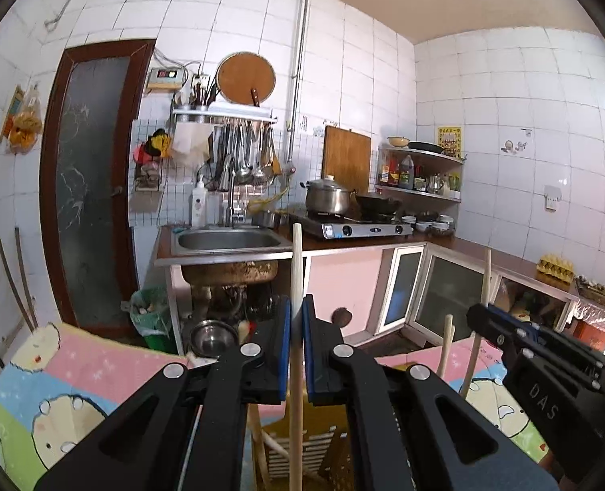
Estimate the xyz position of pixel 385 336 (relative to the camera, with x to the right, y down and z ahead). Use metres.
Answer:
(0.591, 0.646, 1.600)

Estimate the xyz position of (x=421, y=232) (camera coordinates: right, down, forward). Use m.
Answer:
(0.916, -0.098, 1.754)

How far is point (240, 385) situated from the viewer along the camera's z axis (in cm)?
6.3

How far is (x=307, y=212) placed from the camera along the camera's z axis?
4.341 feet

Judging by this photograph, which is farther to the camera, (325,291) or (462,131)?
(462,131)

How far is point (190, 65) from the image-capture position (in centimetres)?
99.8

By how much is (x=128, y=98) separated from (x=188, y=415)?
1.50 metres

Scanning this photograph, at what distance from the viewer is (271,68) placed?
4.013ft

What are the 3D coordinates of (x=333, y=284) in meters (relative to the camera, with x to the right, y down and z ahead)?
(0.155, 0.196, 1.229)

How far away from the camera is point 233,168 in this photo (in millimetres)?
1233

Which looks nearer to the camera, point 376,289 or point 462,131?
point 376,289

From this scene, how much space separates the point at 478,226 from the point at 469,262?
0.63 meters

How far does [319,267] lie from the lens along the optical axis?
1.15 meters

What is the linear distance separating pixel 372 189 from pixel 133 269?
5.797ft

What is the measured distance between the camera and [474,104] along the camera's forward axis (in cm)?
143.2

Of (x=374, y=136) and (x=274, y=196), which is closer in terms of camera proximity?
(x=274, y=196)

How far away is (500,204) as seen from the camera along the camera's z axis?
1406 mm

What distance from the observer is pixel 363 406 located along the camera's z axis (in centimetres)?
5.5

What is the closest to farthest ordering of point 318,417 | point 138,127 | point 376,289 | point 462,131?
point 318,417
point 138,127
point 376,289
point 462,131

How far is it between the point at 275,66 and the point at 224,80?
0.36 m

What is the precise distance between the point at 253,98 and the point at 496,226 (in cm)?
191.0

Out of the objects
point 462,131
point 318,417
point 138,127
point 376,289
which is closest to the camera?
point 318,417

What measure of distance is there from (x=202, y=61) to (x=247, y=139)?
57.5cm
